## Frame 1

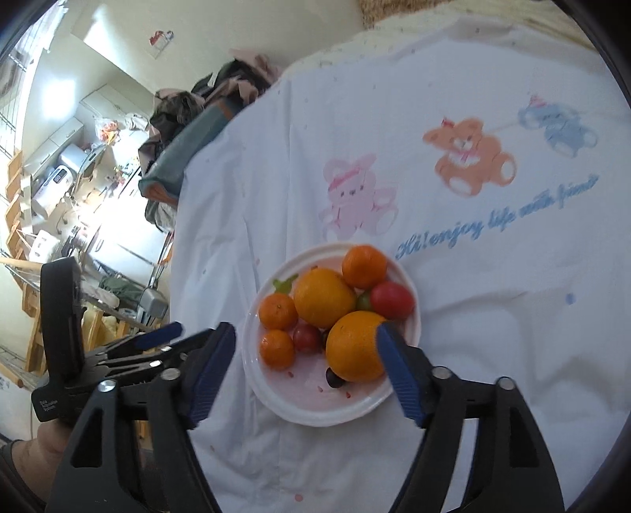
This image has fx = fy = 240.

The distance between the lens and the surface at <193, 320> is 0.366 m.
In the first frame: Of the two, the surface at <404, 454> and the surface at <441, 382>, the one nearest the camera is the surface at <441, 382>.
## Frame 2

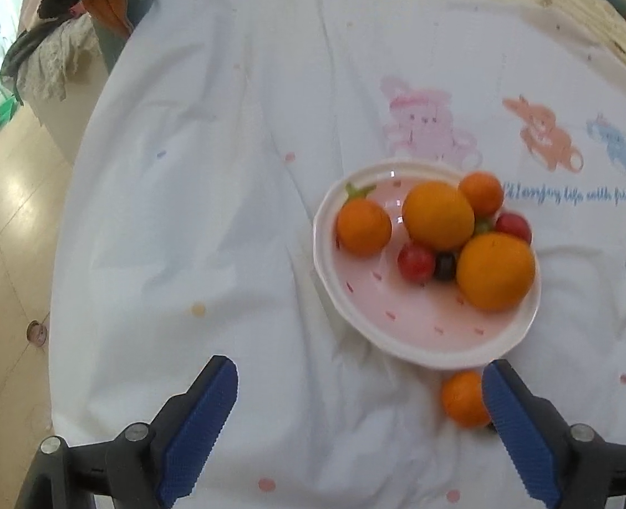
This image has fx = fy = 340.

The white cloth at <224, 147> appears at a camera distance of 0.317 m.
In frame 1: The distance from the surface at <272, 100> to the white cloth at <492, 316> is 0.711 m.
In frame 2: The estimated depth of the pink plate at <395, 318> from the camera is 0.248 m.
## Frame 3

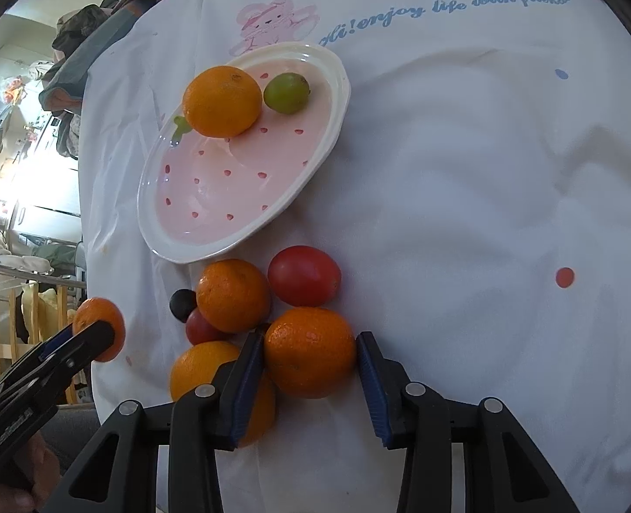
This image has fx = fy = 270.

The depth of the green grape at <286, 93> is 0.160 m.
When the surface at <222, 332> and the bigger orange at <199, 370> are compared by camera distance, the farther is the surface at <222, 332>.
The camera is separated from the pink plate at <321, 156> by 0.126 m.
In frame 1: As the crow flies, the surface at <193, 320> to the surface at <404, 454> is 0.356 m.
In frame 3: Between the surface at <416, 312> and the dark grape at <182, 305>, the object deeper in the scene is the dark grape at <182, 305>.
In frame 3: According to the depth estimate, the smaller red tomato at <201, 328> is 0.149 m from the camera.
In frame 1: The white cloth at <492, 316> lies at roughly 0.152 m from the camera.
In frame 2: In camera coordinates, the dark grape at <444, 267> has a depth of 0.256 m.
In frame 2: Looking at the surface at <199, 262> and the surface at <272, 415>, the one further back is the surface at <199, 262>.
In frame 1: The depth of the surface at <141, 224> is 2.175 m.
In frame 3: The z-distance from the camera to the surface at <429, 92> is 0.124 m.
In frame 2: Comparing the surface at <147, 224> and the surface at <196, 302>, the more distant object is the surface at <147, 224>.
